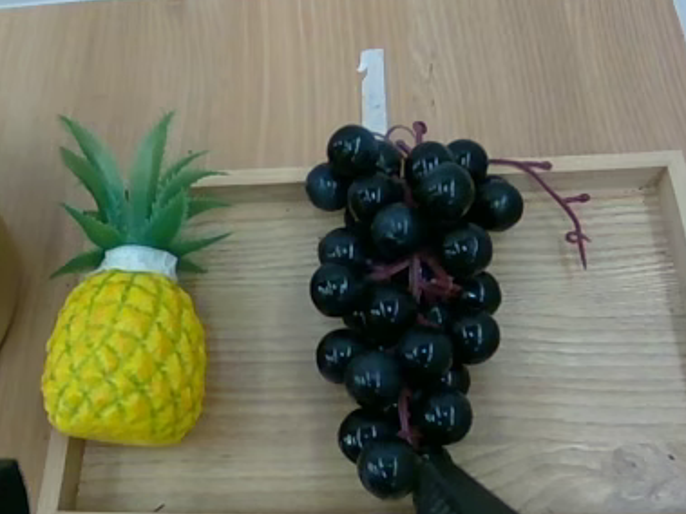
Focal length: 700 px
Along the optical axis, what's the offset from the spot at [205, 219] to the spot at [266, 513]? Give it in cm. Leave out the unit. -6.6
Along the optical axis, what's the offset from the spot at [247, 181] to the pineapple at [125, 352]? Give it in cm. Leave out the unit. -8.2
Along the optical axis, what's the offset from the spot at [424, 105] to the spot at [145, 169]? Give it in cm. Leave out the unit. -7.7
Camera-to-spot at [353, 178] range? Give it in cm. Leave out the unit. 28.4
